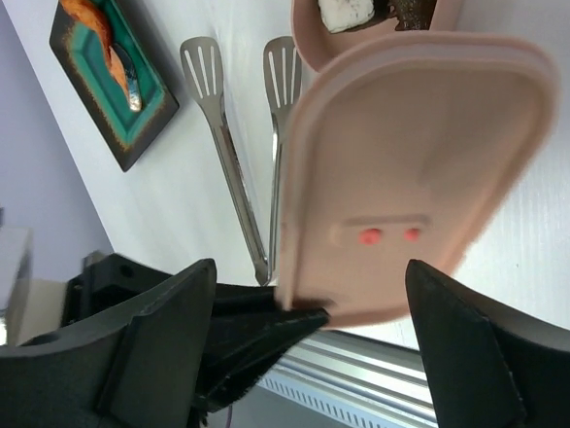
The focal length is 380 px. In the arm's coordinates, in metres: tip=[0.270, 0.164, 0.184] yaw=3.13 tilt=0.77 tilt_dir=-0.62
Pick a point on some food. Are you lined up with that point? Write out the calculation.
Food: at (351, 3)
Where the gripper would land if it went straight down: (356, 233)
Offset right in the image ≈ -0.075 m
Offset up in the image ≈ 0.098 m
Image right, in the arm's axes = (cos(yaw), sin(yaw)) = (cos(3.13), sin(3.13)) = (-1.000, 0.012)
Image up, in the arm's axes = (-sin(yaw), cos(yaw)) = (-0.012, -1.000)
Move = offset right · image right + offset up · image up = -0.075 · (-1.000, 0.012) + 0.098 · (-0.012, -1.000) = (0.074, -0.099) m
Goal = tip + move = (0.270, 0.164) + (0.074, -0.099) = (0.344, 0.065) m
Length of the move = √(0.074² + (-0.099)²) = 0.124 m
Lined up (within 0.02 m)? 0.124 ≥ 0.02, so no
